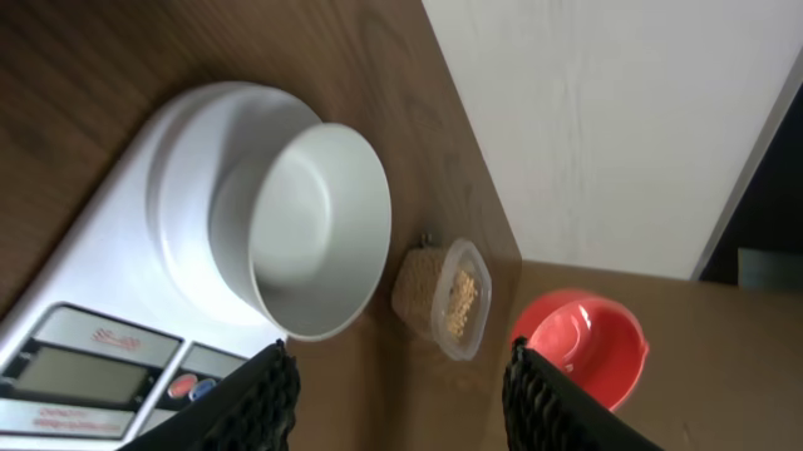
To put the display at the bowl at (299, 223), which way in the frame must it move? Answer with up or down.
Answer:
up
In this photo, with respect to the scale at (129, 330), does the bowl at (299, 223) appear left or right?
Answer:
right
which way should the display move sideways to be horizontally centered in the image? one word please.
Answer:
right
